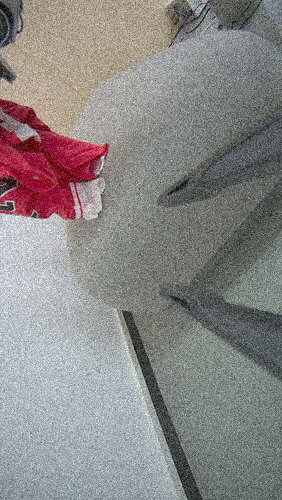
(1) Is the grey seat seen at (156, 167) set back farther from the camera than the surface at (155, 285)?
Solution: Nope
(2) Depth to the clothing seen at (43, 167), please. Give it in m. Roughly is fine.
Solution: 0.29 metres.
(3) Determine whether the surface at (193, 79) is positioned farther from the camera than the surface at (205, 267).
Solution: Nope
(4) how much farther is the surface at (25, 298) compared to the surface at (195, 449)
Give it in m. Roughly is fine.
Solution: By about 0.13 metres.
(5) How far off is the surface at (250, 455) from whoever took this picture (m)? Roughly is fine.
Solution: Roughly 0.33 metres from the viewpoint.
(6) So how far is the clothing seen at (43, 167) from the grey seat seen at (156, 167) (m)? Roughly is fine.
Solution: roughly 0.17 metres
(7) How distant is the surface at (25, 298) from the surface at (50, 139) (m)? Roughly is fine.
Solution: Somewhere around 0.44 metres.
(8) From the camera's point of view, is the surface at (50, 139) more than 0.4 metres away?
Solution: Nope
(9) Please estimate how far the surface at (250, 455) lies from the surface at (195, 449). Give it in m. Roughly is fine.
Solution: Best guess: 0.13 metres.
